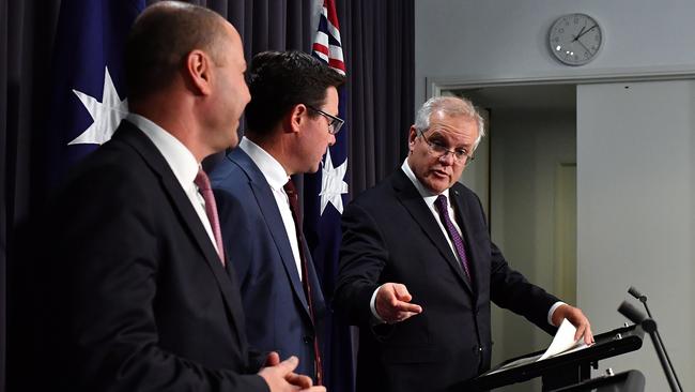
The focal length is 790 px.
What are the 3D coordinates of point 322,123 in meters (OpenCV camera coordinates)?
(-0.05, -0.16, 1.73)

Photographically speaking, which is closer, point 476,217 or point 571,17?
point 476,217

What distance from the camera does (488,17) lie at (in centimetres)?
430

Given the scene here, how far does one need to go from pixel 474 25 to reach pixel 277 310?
3119 millimetres

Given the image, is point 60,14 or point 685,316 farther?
point 685,316

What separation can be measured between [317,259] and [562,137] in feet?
11.6

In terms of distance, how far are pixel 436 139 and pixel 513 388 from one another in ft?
13.1

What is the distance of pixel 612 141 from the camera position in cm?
413

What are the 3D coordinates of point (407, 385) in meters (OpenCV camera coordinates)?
(0.16, 0.50, 2.12)

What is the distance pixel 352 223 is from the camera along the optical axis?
2244 millimetres

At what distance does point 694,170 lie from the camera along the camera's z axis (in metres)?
3.99

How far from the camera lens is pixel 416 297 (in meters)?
2.17

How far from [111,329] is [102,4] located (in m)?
0.97

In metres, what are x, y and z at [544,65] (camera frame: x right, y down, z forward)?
(1.04, -0.69, 4.19)

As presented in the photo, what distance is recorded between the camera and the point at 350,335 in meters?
3.24

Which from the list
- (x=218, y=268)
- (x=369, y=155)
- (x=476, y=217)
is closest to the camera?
(x=218, y=268)

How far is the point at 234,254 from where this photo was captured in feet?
4.99

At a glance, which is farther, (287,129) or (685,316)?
(685,316)

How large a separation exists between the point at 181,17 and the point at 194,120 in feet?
0.46

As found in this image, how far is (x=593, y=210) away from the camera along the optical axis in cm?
416

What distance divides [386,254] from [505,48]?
240 cm

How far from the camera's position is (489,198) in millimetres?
5859

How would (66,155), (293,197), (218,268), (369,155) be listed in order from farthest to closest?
(369,155) → (293,197) → (66,155) → (218,268)
